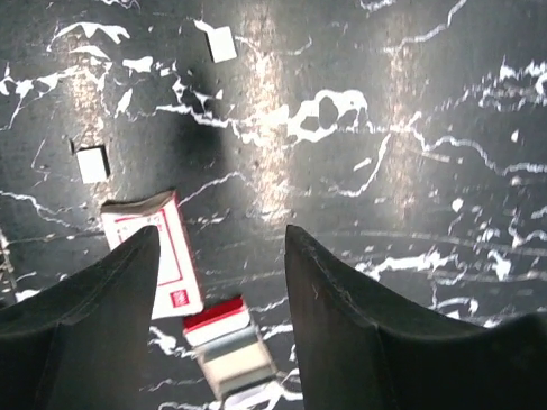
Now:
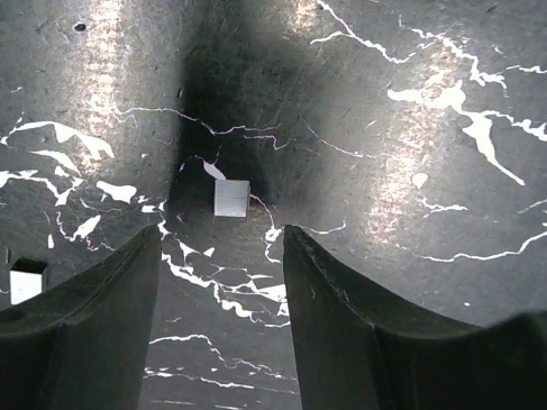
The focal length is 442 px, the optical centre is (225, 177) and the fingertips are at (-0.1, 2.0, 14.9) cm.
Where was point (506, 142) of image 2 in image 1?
out of view
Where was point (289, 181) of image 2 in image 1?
[259, 18]
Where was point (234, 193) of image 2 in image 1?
[223, 40]
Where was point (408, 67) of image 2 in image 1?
out of view
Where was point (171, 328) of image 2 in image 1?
[210, 173]
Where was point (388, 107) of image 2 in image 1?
out of view
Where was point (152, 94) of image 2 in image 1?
out of view
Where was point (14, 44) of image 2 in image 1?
out of view
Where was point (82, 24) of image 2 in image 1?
out of view
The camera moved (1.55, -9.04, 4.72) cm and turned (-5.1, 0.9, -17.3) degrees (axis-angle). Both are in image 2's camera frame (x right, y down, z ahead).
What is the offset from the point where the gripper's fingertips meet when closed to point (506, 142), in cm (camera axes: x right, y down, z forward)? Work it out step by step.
Same point in image 1: out of view, so can't triangulate
Estimated depth ≈ 15.6 cm
Right of the camera = (x - centre x) × depth / focal length = (506 - 225) × 15.6 / 442 = 9.9 cm
Down from the camera = (y - centre y) × depth / focal length = (142 - 177) × 15.6 / 442 = -1.2 cm
From the fingertips = (right, down, depth) - fingertips = (9.9, -1.2, 15.6) - (-0.1, 2.0, 14.9) = (10.0, -3.2, 0.7) cm
Between the fingers? no
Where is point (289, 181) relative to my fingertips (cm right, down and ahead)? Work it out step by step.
Same point in image 1: (259, 18)
Lens distortion: small
With the camera's turn undone = (259, 18) rotated by (5.1, -0.9, 17.3) degrees = (306, -10)
Disparity in y = -10 - 181 = -191 px
Pixels from centre = -10 - 177 = -187 px
Depth = (focal length × move down - pixels from centre × move ahead) / disparity = (442 × (-9.04) - (-187) × 4.72) / (-191) = (-3995.68 - (-882.64)) / (-191) = -3113.04 / (-191) = 16.3 cm
Right of the camera = (x - centre x) × depth / focal length = (289 - 225) × 16.3 / 442 = 2.4 cm
Down from the camera = (y - centre y) × depth / focal length = (181 - 177) × 16.3 / 442 = 0.1 cm
From the fingertips = (right, down, depth) - fingertips = (2.4, 0.1, 16.3) - (-0.1, 2.0, 14.9) = (2.5, -1.9, 1.4) cm
Between the fingers? no
